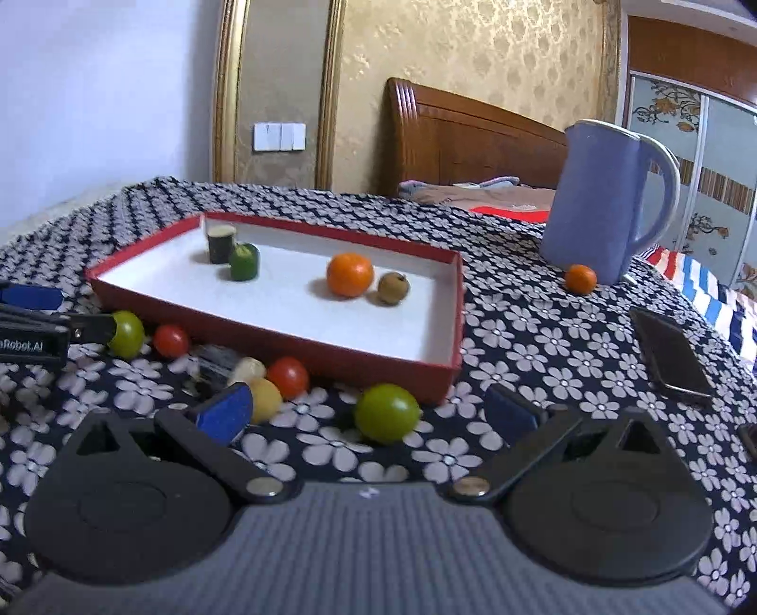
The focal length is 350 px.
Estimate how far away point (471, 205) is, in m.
1.089
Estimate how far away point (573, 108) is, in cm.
183.7
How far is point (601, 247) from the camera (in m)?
0.418
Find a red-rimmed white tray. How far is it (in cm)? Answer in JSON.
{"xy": [319, 319], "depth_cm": 28.7}
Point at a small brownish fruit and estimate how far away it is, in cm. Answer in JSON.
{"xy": [392, 289], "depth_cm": 30.5}
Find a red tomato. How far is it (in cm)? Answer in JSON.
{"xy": [290, 376], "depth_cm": 20.2}
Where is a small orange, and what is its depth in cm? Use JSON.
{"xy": [350, 272], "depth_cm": 30.4}
